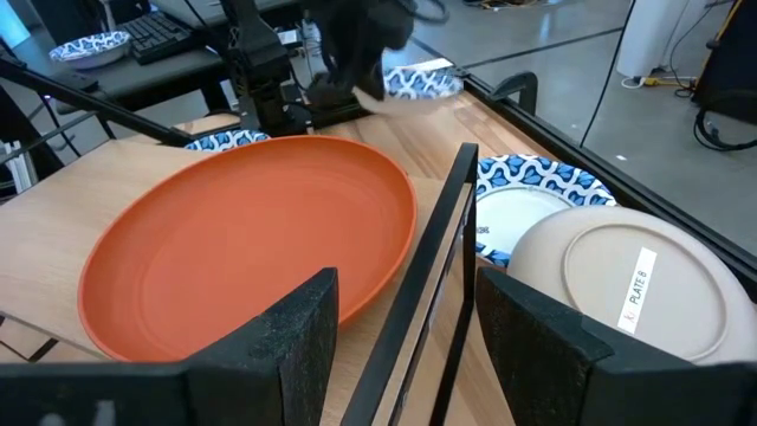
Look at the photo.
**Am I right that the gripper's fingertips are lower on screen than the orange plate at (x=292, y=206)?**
yes

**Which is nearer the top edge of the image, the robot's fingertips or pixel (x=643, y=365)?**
the robot's fingertips

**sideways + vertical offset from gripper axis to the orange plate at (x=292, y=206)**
0.070 metres left; 0.034 metres down

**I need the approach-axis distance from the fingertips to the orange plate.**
~0.161 metres

